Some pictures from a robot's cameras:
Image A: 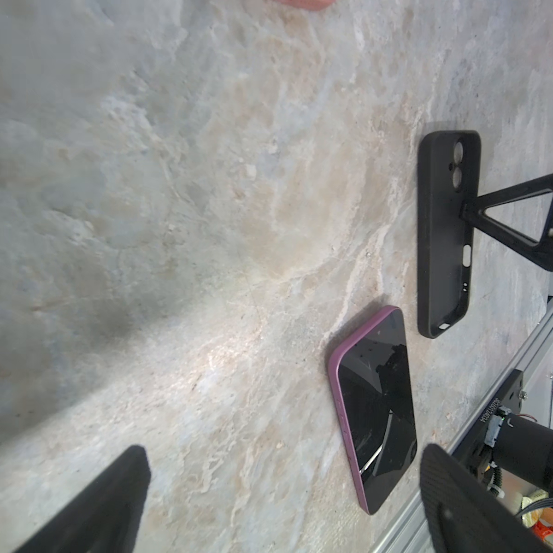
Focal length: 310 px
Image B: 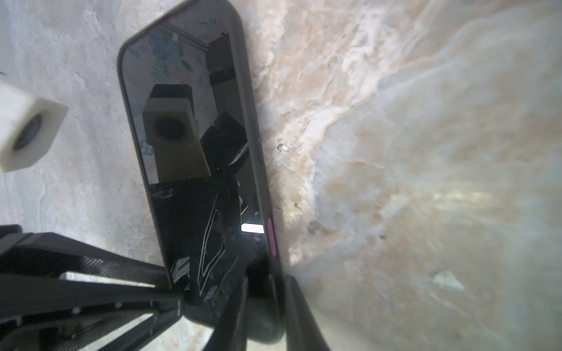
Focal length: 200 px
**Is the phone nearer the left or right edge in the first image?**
right

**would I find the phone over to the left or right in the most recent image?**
left

